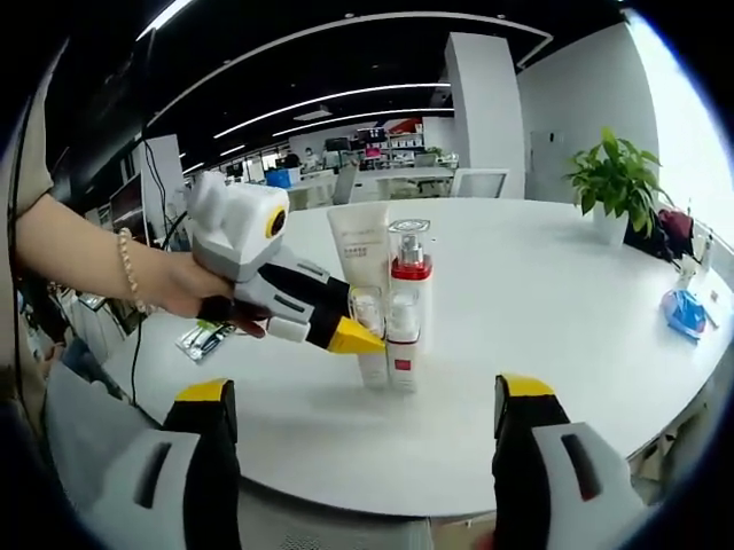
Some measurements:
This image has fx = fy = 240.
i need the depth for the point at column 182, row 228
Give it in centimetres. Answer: The range from the camera to the point at column 182, row 228 is 297.4 centimetres.
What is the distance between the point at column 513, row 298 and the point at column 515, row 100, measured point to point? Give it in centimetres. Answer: The actual distance between the point at column 513, row 298 and the point at column 515, row 100 is close to 268.9 centimetres.
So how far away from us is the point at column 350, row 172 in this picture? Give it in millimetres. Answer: In camera coordinates, the point at column 350, row 172 has a depth of 2132 millimetres.
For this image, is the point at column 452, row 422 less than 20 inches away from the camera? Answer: Yep
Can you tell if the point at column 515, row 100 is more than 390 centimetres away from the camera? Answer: Nope
